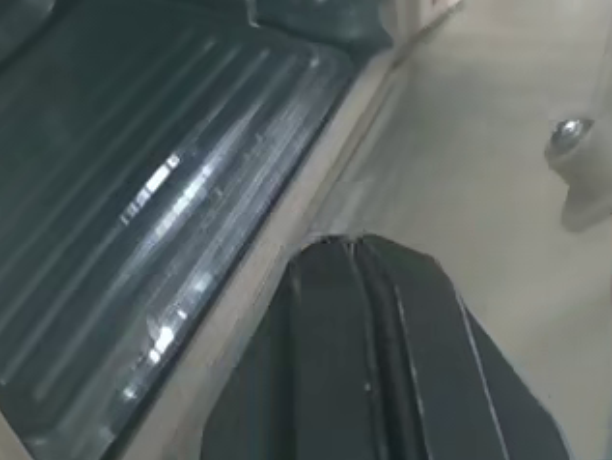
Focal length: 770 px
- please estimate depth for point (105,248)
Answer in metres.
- Maybe 0.252 meters.
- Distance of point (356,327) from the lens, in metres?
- Point (356,327) sits about 0.073 meters away.
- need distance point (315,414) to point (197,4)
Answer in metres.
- approx 0.321 meters
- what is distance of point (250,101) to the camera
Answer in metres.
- Its depth is about 0.308 meters.
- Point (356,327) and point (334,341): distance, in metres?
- Estimated: 0.003 meters.
